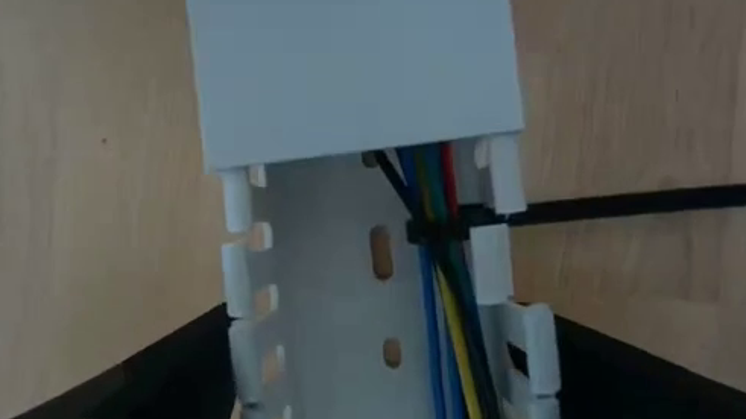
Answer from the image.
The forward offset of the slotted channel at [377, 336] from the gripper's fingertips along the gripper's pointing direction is 1.1 centimetres.
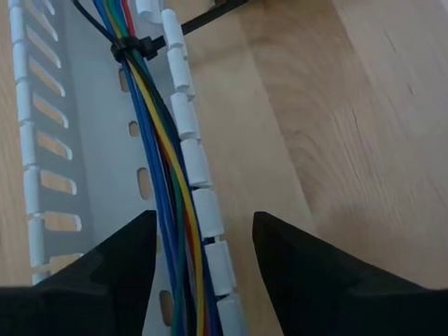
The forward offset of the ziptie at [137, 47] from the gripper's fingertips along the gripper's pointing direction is 3.3 centimetres.
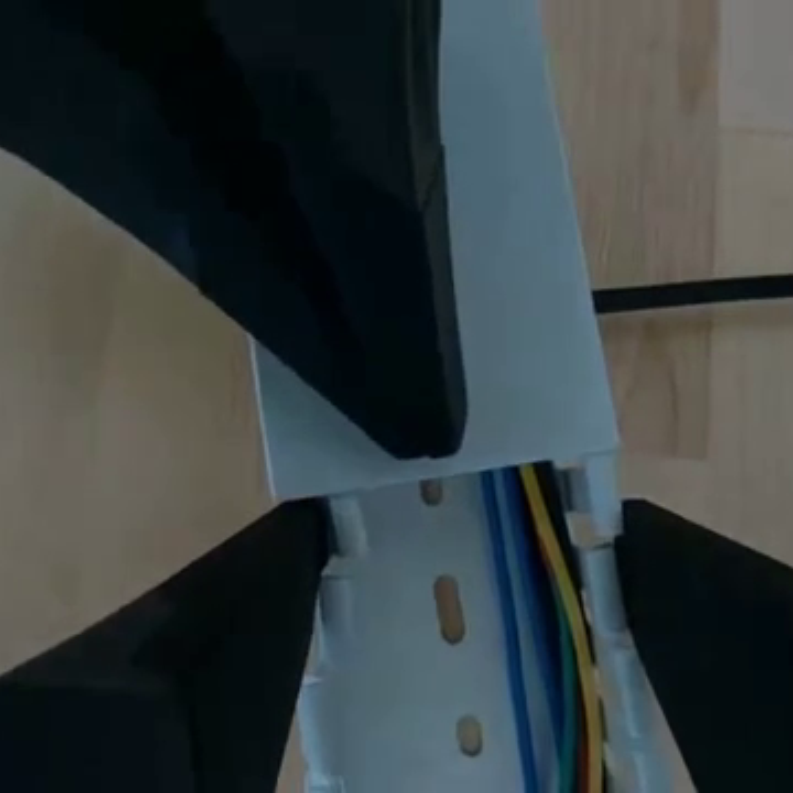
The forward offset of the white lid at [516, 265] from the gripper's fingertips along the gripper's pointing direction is 0.5 centimetres.
